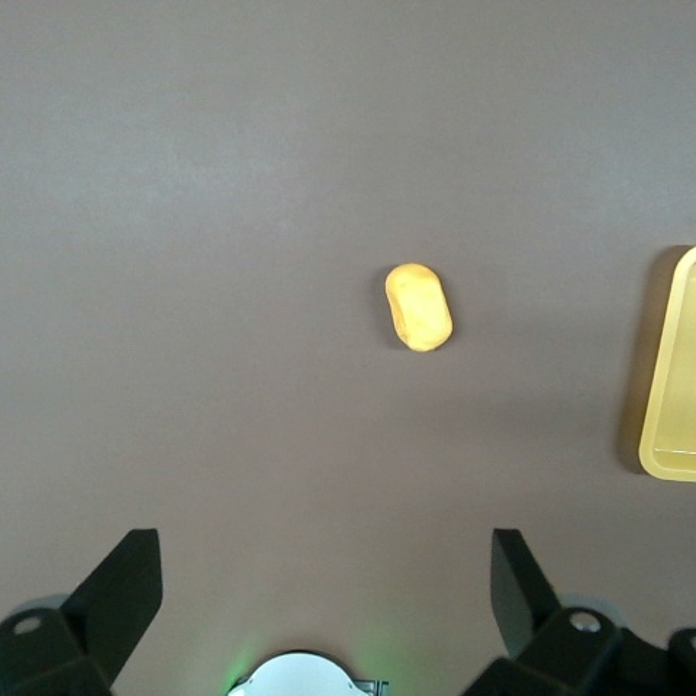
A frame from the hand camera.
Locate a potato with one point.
(418, 308)
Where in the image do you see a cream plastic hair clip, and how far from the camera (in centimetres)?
I can't tell, because I don't see any cream plastic hair clip.
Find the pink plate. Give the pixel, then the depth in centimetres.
This image doesn't seem to have a pink plate in it.
